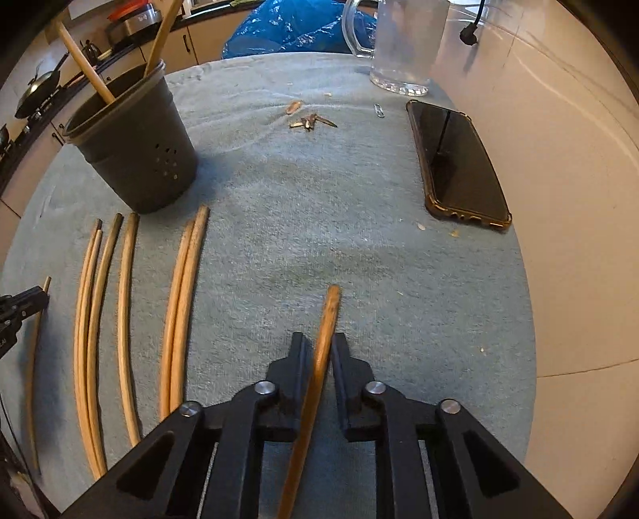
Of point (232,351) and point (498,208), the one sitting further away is point (498,208).
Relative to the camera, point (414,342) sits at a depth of 12.7 cm.
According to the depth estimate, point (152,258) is 14.6 cm from the camera.
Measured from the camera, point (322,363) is 12.0 cm away.
